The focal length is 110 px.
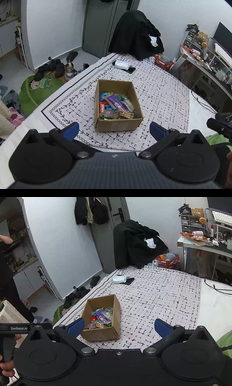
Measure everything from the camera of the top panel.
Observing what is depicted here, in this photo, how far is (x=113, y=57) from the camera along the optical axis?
2.573 ft

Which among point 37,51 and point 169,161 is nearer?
point 169,161

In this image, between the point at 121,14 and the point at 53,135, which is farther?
the point at 121,14

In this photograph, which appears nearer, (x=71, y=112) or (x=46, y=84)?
(x=71, y=112)

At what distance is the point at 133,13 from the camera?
0.662 m

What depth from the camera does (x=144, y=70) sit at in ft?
2.440

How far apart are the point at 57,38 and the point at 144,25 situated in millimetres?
1156

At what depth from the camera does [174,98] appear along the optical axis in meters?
0.609

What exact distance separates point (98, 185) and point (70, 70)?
1.311 m

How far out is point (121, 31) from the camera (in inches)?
29.13

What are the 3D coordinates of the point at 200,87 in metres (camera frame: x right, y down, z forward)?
(1.110, -0.121, 1.073)

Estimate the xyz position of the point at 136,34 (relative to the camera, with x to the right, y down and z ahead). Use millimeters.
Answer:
(163, -474, 707)

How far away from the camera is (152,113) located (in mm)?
505

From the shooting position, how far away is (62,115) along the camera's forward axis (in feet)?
1.379

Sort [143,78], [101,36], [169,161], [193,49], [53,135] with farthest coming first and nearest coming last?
[101,36] > [193,49] > [143,78] > [53,135] > [169,161]

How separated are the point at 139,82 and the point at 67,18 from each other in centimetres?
134.0

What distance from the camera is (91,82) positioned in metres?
0.581

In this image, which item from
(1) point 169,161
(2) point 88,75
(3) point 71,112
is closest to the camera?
(1) point 169,161

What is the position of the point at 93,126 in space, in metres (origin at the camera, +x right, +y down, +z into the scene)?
(-0.084, 0.117, 0.424)

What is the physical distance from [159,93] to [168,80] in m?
0.200

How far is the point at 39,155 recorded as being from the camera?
1.90 inches

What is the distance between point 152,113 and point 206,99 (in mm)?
985

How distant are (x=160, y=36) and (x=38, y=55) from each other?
1.505m
